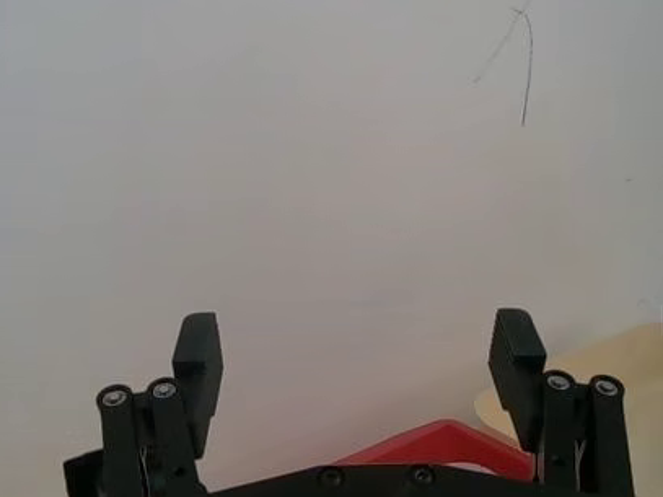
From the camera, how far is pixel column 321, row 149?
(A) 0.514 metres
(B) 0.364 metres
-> (A) 0.514 metres
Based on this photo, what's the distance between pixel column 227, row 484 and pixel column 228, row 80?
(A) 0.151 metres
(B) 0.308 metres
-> (B) 0.308 metres
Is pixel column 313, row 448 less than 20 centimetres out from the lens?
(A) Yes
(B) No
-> (B) No
